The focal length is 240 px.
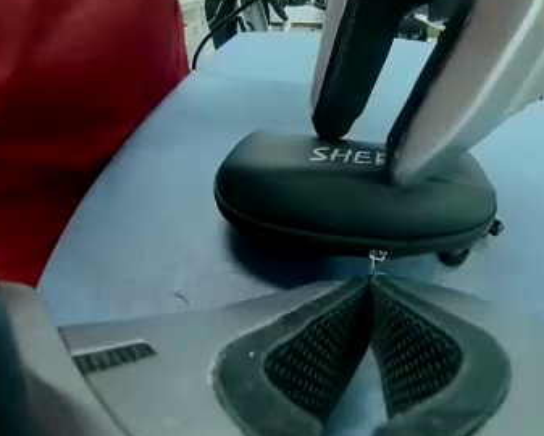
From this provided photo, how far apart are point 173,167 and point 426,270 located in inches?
8.41

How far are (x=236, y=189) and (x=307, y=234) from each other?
41 millimetres

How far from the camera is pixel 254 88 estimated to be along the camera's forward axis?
30.4cm

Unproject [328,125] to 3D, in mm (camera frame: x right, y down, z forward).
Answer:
(28, -48, 120)

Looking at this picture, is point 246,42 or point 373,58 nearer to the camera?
point 373,58

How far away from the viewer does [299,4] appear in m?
3.537

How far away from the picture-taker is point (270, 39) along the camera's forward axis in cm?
46.2

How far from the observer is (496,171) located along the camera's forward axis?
159mm

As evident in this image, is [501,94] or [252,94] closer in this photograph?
[501,94]

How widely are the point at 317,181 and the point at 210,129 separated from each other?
18.2cm

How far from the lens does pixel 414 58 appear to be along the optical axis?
353 mm

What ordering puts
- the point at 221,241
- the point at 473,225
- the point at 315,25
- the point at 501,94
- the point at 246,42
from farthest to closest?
the point at 315,25
the point at 246,42
the point at 221,241
the point at 473,225
the point at 501,94

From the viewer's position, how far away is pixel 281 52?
396 mm

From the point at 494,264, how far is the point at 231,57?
48.2cm

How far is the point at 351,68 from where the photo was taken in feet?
0.328

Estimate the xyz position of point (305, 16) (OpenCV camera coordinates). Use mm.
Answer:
(335, -3664, 3606)

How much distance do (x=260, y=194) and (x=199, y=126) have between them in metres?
0.178

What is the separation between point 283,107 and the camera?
0.867 ft

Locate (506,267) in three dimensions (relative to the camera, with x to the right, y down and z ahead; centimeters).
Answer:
(14.4, 4.3, 11.3)

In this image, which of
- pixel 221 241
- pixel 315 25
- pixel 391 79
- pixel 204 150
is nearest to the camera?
pixel 221 241

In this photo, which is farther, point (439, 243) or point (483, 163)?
point (483, 163)

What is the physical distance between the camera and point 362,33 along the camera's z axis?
89 mm

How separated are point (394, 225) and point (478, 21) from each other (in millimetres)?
83
